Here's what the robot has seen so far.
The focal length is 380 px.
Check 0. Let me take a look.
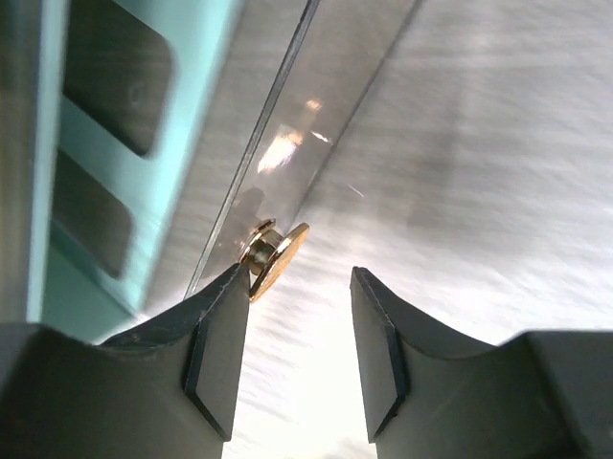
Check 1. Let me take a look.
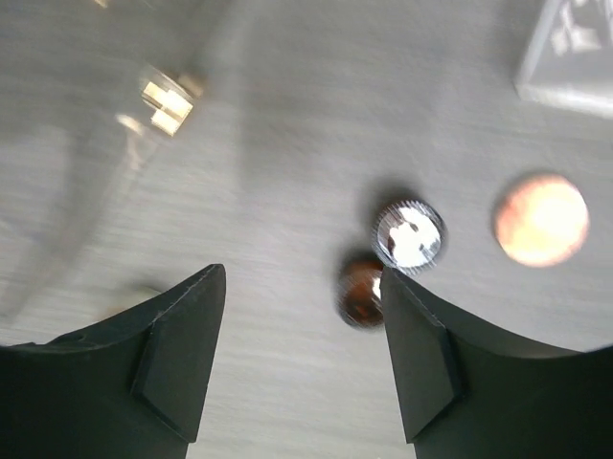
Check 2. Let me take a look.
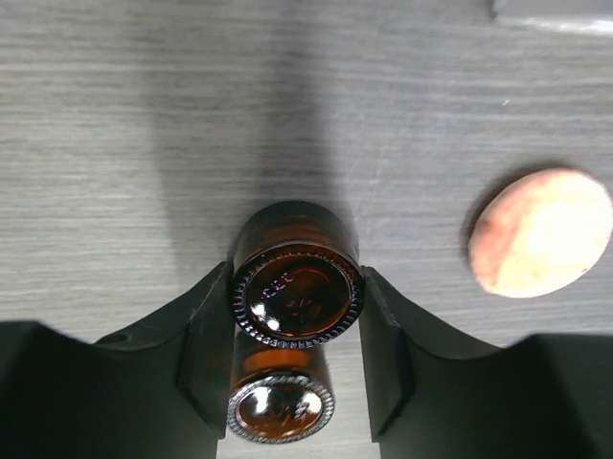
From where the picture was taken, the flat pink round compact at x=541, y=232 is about 14.5cm away.
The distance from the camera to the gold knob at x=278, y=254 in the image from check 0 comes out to 15.3cm.
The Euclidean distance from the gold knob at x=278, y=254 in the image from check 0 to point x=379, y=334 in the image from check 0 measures 6.9cm.
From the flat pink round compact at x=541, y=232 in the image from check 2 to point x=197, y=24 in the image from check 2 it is 14.3cm.
